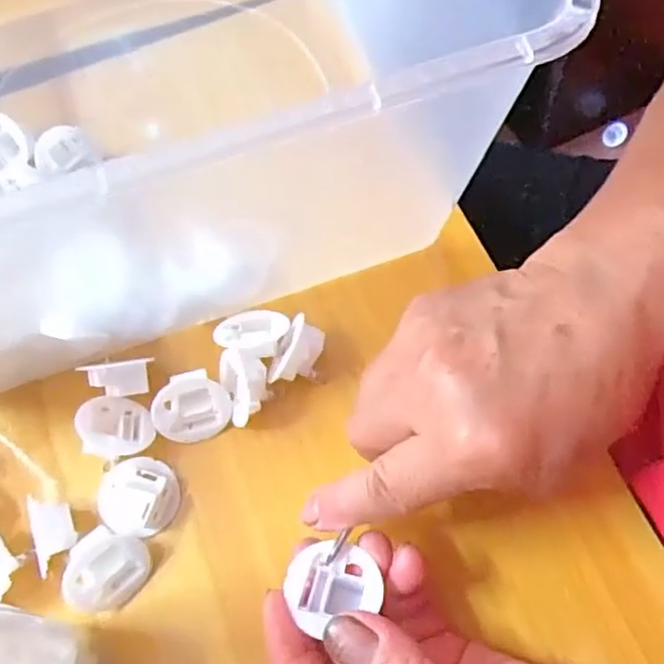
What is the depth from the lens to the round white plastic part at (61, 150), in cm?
33.8
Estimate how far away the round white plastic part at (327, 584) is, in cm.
22.3
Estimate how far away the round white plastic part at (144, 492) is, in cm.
27.3
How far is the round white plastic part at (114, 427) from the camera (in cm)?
28.1
